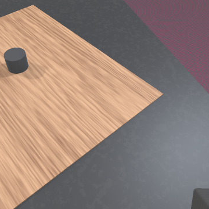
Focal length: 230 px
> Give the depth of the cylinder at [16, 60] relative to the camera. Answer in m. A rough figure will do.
The camera is 0.37 metres from the cylinder at [16, 60].
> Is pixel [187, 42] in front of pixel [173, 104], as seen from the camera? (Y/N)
N.
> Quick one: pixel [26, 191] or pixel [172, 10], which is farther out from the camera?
Pixel [172, 10] lies farther out.
